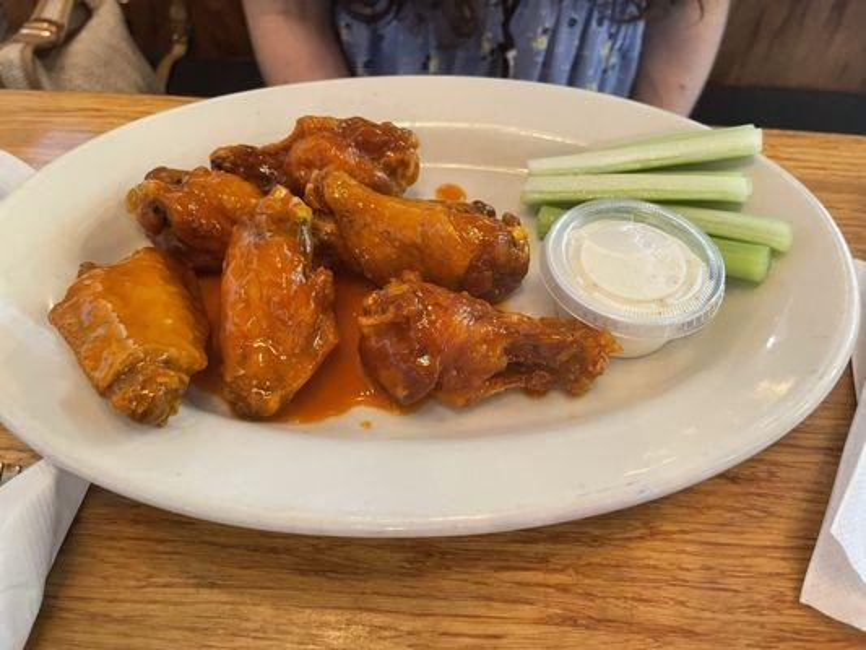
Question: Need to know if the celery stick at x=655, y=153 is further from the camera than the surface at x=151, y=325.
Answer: Yes

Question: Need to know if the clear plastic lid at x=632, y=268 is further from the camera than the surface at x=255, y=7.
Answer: No

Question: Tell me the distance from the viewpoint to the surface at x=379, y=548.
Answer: 358 mm

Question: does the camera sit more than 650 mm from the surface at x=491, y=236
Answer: No

